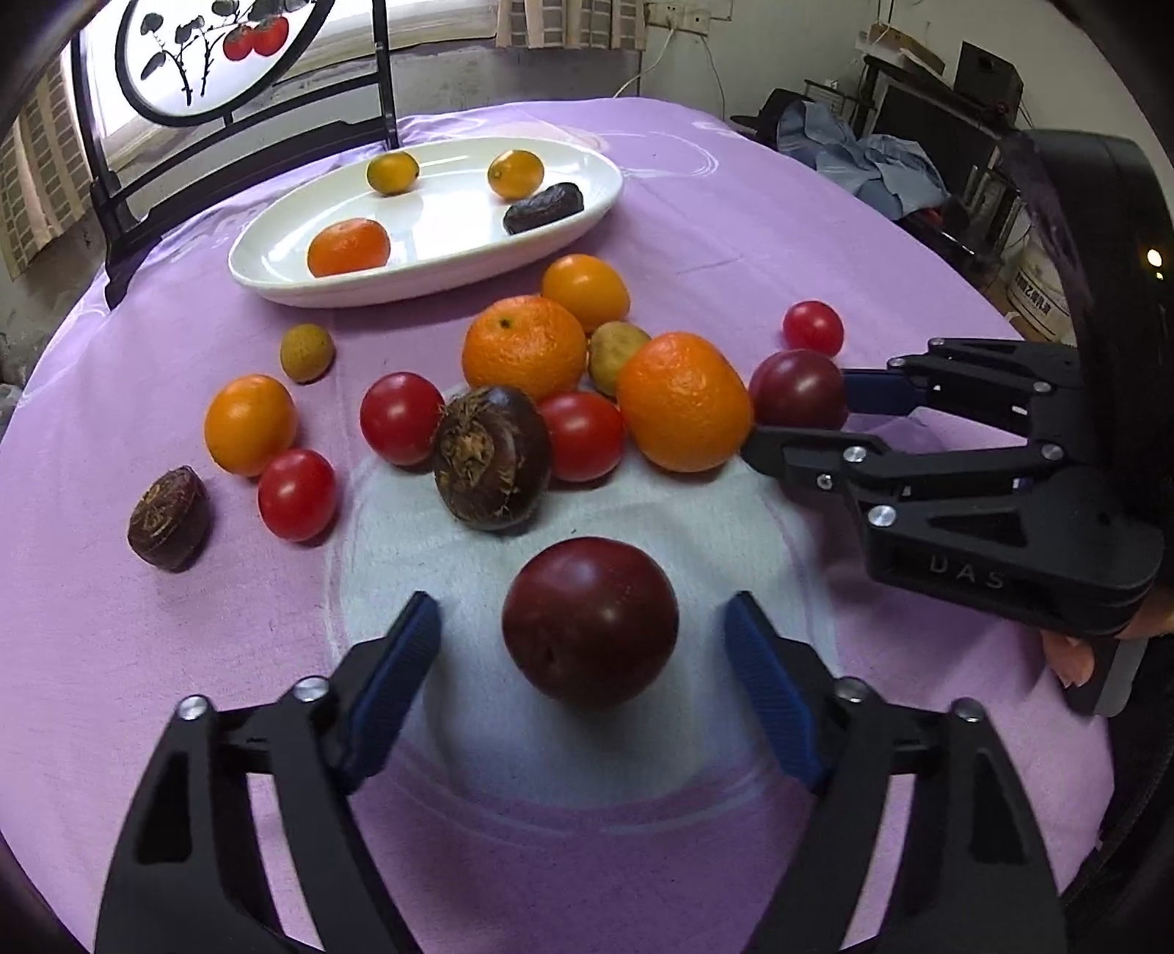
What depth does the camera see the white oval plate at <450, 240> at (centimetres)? 23 centimetres
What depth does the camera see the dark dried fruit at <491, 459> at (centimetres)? 12 centimetres
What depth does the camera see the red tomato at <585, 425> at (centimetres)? 13 centimetres
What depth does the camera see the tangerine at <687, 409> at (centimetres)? 12 centimetres
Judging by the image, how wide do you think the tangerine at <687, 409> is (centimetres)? 4 centimetres
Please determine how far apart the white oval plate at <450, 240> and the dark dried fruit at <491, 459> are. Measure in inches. 7 inches
